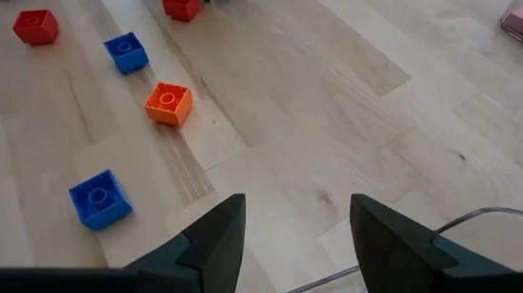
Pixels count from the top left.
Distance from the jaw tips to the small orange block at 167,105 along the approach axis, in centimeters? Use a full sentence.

The forward offset of the small orange block at 167,105 from the gripper's fingertips along the gripper's axis is 18.0 cm.

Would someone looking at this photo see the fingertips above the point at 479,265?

Yes.

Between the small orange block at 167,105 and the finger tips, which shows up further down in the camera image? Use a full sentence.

In the camera image, the finger tips appear further down.

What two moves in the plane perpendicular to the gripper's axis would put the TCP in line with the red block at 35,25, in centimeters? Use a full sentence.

To line the gripper up with the red block at 35,25 in its own frame, it should move 26.8 cm to the left and 6.7 cm up.

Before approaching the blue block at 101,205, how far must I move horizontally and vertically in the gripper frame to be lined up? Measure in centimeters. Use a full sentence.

To line the gripper up with the blue block at 101,205 in its own frame, it should move 13.4 cm to the left and 6.2 cm down.

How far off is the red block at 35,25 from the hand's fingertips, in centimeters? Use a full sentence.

From the fingertips, the distance to the red block at 35,25 comes to 38.6 cm.

